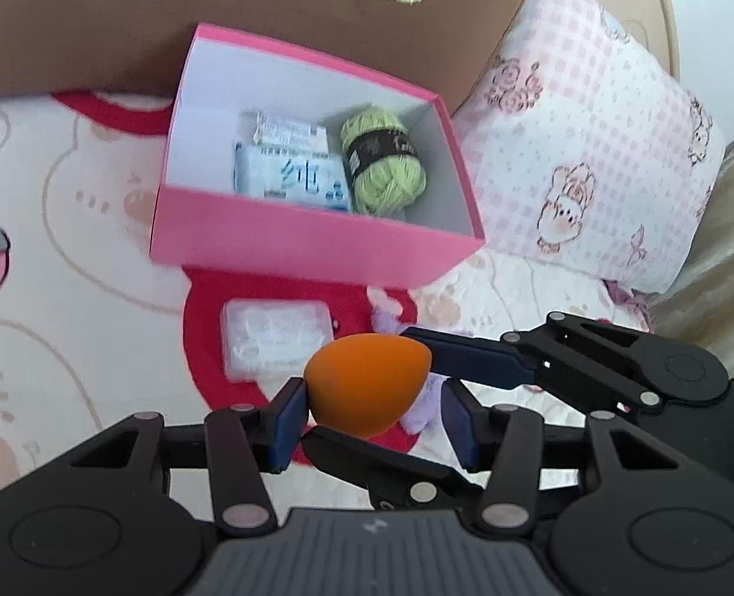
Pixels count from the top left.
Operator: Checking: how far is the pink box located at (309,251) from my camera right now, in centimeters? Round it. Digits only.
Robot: 37
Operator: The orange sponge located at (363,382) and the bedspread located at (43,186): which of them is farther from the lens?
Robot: bedspread
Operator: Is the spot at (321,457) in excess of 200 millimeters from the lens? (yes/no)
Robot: No.
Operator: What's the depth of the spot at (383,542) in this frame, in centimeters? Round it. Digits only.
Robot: 6
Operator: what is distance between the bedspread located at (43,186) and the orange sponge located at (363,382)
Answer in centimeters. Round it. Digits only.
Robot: 36
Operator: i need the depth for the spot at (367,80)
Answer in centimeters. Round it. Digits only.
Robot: 44
